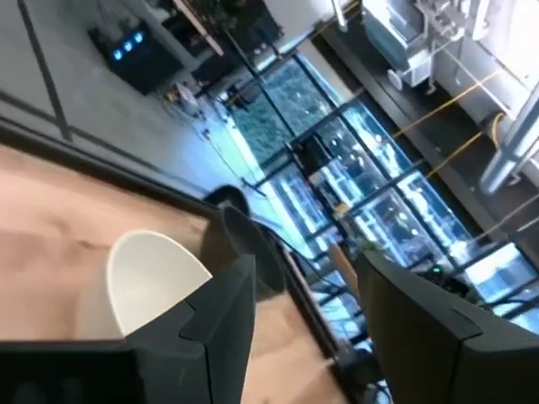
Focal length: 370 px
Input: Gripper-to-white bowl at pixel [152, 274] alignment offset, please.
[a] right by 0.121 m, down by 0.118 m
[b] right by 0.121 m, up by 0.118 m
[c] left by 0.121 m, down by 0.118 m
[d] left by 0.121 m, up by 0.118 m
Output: c
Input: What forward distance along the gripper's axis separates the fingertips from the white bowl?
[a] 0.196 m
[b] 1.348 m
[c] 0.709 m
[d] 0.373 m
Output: a
